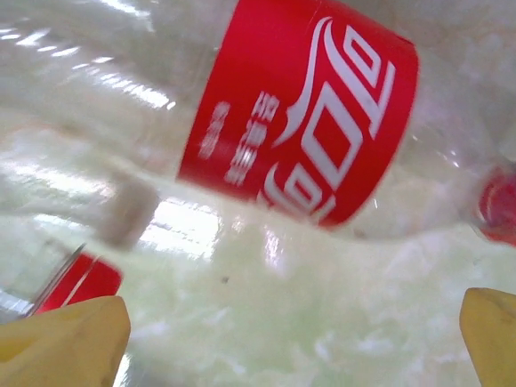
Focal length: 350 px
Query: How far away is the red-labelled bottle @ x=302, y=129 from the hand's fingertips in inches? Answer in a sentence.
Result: I estimate 1.9 inches.
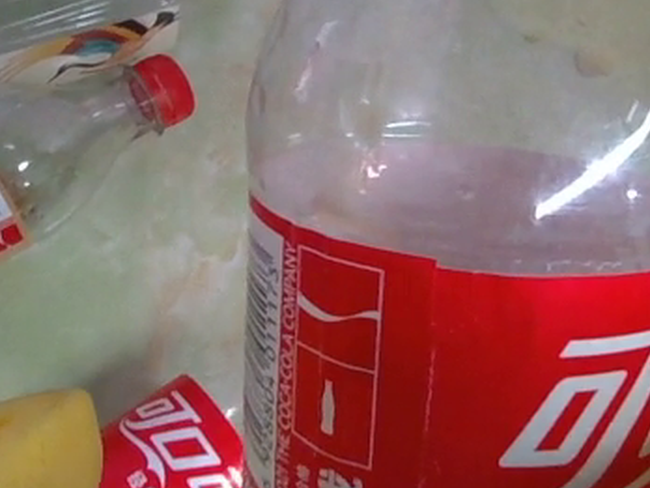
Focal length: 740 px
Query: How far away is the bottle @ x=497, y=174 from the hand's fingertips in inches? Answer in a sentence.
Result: I estimate 1.5 inches.
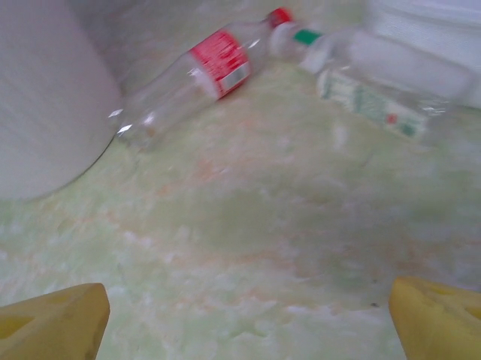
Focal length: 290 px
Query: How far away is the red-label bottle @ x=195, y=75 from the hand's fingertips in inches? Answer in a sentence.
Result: I estimate 11.2 inches.
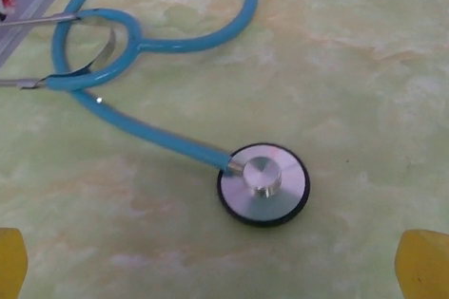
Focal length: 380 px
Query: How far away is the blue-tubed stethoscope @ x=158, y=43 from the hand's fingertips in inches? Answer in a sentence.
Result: I estimate 6.3 inches.
